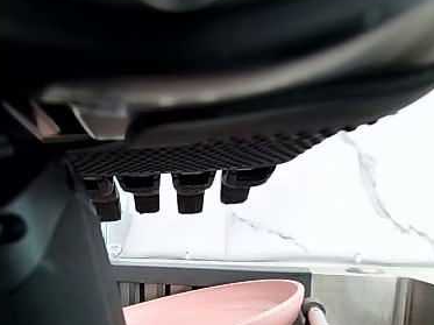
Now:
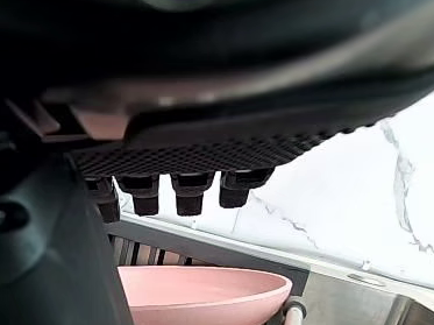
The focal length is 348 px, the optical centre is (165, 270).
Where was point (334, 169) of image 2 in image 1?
[305, 178]
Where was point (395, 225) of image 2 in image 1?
[374, 216]
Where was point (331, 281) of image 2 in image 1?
[332, 279]
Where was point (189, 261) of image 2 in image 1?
[195, 288]
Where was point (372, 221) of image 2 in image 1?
[353, 217]
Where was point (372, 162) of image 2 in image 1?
[338, 164]
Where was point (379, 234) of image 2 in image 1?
[362, 227]
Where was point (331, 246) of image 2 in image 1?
[321, 248]
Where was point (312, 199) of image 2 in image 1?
[292, 209]
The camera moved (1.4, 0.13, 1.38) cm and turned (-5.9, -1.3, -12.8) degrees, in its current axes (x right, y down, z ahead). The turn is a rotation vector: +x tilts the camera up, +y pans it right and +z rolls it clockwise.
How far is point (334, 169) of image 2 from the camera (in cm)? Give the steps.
In image 1: (305, 178)
Lens distortion: small
Corrected for the turn = (305, 178) rotated by (5.9, 1.3, 12.8) degrees = (340, 174)
Parallax in x = 340 - 334 = 6 px, too small to triangulate
Depth ~ 41.1 cm
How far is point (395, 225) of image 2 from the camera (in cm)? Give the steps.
In image 1: (374, 216)
Lens distortion: small
Corrected for the turn = (374, 216) rotated by (5.9, 1.3, 12.8) degrees = (399, 228)
Parallax in x = 399 - 395 = 4 px, too small to triangulate
Depth ~ 39.5 cm
